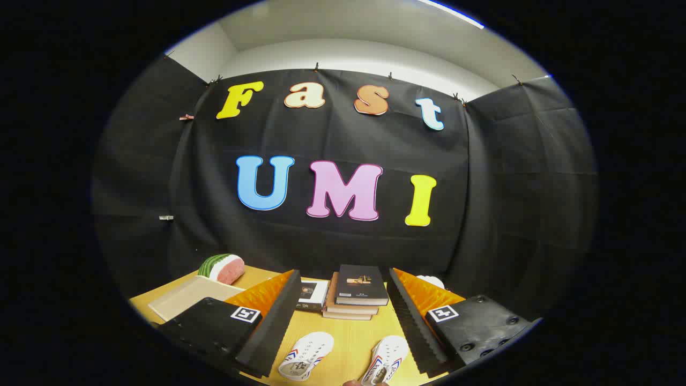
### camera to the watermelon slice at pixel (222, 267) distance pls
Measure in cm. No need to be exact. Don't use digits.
Fifty centimetres.

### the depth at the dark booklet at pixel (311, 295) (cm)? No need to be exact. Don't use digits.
Fifty-one centimetres.

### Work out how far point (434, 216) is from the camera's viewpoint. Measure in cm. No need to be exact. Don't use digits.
Eighty-nine centimetres.

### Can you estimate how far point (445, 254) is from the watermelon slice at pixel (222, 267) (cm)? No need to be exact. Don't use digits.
One hundred fourteen centimetres.

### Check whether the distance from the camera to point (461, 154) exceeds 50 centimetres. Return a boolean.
True

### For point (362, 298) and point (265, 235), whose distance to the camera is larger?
Point (265, 235).

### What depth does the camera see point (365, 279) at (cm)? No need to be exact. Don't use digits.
Fifty-eight centimetres.

